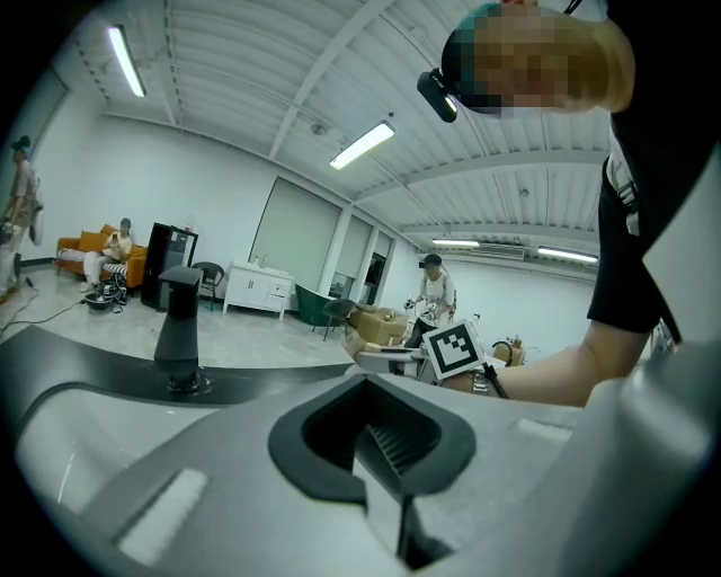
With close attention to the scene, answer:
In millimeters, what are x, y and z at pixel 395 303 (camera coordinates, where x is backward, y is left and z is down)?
(-4483, -923, 372)

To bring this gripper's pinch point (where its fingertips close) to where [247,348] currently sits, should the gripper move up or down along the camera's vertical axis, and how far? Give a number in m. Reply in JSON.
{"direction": "down", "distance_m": 0.546}

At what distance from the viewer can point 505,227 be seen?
7.841ft

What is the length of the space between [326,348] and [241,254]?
6.896 ft

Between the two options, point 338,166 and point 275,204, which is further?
point 275,204

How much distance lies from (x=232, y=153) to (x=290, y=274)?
2.407m

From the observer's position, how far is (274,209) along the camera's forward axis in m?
2.685

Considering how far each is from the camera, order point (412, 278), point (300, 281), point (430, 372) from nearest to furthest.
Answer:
point (430, 372), point (300, 281), point (412, 278)

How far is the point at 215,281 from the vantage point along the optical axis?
2.183 metres

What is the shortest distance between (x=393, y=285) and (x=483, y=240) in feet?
8.022

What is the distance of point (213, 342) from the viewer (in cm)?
131.9

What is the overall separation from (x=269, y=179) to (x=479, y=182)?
331.1cm

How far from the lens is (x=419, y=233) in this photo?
373.0 centimetres

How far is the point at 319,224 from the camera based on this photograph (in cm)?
329.8

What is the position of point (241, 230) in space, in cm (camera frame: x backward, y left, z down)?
(-240.4, 199.4, -99.1)

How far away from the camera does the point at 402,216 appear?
12.072 feet

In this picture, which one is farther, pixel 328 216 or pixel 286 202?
pixel 328 216

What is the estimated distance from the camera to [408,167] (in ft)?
6.784

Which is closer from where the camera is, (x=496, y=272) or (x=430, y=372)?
(x=430, y=372)

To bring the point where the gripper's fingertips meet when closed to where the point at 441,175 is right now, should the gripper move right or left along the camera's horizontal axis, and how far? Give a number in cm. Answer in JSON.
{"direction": "right", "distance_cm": 100.0}

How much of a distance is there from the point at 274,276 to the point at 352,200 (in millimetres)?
2147

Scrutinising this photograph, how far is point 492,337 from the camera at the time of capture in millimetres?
3251

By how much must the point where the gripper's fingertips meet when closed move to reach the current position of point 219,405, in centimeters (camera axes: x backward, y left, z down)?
(-6.0, 21.0, 11.0)

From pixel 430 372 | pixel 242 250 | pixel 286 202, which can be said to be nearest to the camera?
pixel 430 372

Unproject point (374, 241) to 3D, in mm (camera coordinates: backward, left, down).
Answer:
(-4048, -319, -1178)

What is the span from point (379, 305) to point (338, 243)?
1.826 meters

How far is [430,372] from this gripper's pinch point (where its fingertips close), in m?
0.139
